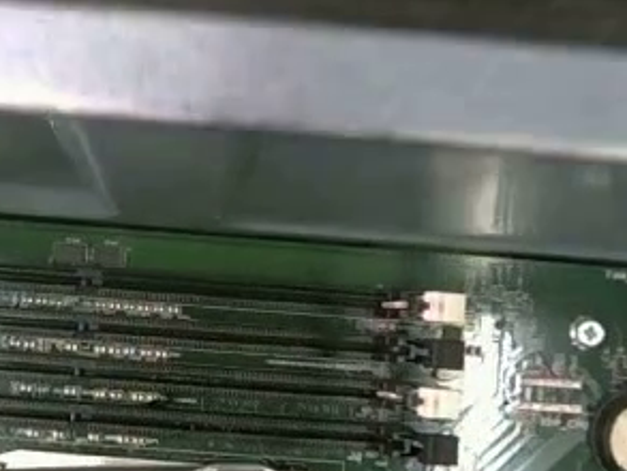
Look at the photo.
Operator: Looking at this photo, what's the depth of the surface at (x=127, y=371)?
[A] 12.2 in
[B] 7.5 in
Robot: B
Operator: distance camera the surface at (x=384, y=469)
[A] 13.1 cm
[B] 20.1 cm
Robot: B
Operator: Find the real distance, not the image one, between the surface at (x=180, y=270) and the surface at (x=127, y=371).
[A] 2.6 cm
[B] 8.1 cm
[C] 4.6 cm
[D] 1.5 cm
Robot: A
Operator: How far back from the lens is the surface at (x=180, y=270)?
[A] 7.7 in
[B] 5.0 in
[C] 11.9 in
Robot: A
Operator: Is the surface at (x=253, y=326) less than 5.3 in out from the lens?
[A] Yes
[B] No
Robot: B
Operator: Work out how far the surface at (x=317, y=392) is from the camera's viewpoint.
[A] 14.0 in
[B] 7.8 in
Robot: B
